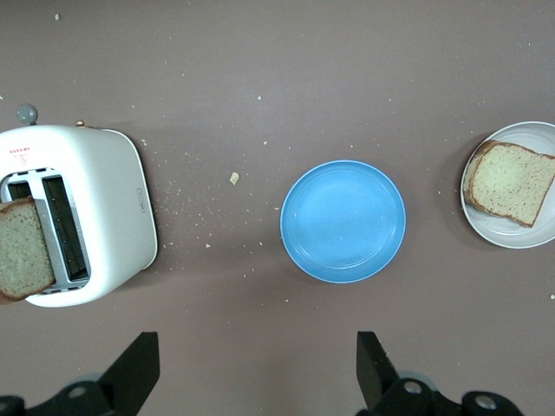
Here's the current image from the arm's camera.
Q1. If a spotlight crossed the photo starting at the right edge, would it light the toaster after or before lighting the centre?
A1. after

Q2. Turning the photo 90 degrees so its left edge becomes the bottom, would the toaster be below or above the gripper?
A2. below

